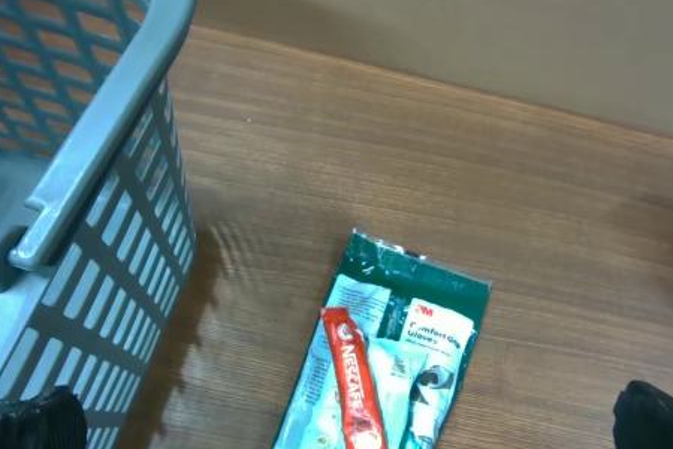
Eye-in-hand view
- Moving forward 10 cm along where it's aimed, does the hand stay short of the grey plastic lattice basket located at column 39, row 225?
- No
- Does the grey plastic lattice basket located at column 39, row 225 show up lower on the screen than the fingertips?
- No
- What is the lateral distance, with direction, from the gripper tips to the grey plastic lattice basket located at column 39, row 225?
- Left by 10.4 cm
